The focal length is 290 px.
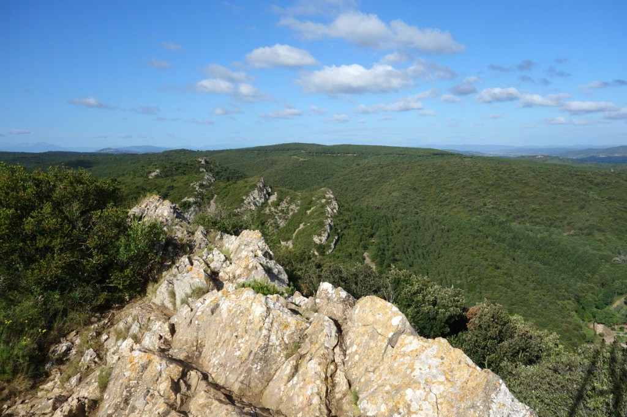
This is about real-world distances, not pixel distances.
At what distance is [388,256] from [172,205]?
67393 mm

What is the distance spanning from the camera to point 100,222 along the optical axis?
10.6 m

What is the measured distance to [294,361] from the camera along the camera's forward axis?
275 inches

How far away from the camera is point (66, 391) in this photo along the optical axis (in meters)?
6.85

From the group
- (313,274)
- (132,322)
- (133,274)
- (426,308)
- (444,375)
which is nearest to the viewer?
(444,375)

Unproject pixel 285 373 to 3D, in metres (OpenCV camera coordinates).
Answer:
(-0.67, 3.87, 6.80)

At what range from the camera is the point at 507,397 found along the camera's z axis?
520 cm

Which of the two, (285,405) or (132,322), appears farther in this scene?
(132,322)

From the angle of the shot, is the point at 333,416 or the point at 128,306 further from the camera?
the point at 128,306

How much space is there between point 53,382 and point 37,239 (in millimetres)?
4662

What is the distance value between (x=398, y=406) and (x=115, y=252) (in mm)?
10201

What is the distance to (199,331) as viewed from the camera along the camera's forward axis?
809 centimetres

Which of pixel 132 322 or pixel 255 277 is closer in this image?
pixel 132 322

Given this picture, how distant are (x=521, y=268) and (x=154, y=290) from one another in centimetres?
8864

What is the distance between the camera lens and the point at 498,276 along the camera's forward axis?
70.7 m

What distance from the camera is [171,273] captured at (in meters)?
10.6

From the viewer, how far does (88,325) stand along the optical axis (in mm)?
8758

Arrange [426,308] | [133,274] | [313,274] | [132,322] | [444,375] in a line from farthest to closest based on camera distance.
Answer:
[313,274]
[426,308]
[133,274]
[132,322]
[444,375]

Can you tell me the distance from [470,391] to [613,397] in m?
11.9

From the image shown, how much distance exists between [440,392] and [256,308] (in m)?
4.75

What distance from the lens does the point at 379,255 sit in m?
78.2

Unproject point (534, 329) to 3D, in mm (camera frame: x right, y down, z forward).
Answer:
(20074, 11023, 26281)

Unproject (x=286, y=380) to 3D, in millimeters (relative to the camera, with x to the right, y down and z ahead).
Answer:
(-609, 3929, 6629)
